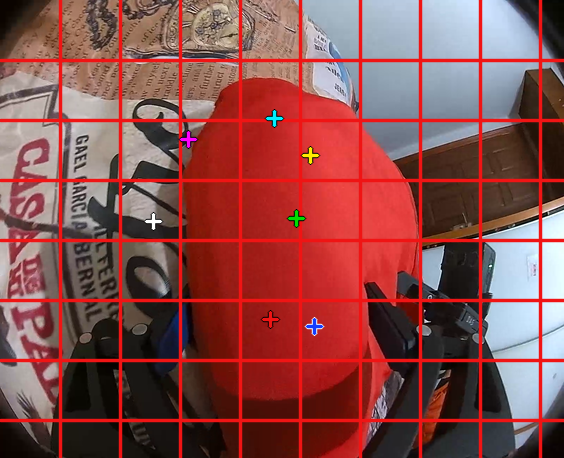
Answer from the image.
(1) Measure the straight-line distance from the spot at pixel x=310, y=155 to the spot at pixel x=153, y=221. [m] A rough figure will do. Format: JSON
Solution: {"value_m": 0.11}
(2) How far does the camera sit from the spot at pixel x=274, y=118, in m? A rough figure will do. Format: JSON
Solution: {"value_m": 0.08}
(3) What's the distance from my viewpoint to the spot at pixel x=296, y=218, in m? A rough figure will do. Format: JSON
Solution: {"value_m": 0.08}
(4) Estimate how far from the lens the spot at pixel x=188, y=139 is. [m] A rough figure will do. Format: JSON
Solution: {"value_m": 0.15}
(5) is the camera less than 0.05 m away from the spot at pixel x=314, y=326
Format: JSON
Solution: {"value": false}
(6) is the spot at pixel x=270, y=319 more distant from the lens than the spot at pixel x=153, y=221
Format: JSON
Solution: {"value": false}
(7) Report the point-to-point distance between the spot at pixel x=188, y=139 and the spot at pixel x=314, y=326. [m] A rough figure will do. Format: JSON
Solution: {"value_m": 0.16}
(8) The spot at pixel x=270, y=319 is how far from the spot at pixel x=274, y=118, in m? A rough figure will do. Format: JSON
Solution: {"value_m": 0.08}
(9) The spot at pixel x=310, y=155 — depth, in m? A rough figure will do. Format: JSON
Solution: {"value_m": 0.08}
